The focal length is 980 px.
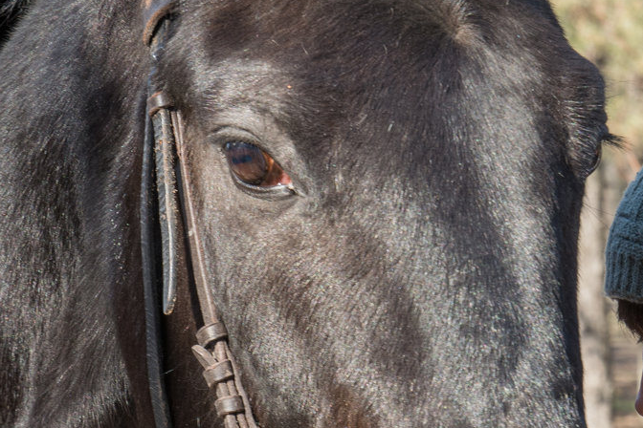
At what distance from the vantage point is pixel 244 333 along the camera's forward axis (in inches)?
64.7

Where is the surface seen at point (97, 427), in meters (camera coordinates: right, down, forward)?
(-0.44, 0.42, 1.98)

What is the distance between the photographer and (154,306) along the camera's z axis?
1.79 m

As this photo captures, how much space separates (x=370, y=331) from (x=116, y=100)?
758 mm

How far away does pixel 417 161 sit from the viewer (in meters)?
1.47

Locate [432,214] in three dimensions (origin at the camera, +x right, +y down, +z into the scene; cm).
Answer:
(17, 0, 146)

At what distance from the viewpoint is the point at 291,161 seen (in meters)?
1.54

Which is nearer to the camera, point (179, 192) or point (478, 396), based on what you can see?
point (478, 396)

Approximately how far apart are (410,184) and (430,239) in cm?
9

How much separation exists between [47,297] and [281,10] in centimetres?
77

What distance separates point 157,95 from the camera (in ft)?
5.76

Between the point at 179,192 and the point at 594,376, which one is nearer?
the point at 179,192

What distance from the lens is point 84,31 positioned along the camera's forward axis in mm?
1966

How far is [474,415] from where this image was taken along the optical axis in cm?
139

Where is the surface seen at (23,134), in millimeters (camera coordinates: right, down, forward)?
(-594, -160, 1982)

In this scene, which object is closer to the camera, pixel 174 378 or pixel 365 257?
pixel 365 257

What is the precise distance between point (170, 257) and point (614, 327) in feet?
83.9

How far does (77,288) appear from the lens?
198 centimetres

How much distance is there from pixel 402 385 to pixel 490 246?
24 centimetres

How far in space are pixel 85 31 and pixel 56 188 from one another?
319mm

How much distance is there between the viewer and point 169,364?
1.81m

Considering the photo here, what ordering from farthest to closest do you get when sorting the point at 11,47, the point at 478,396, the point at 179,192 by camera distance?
the point at 11,47
the point at 179,192
the point at 478,396

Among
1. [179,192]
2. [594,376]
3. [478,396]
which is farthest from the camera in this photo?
[594,376]
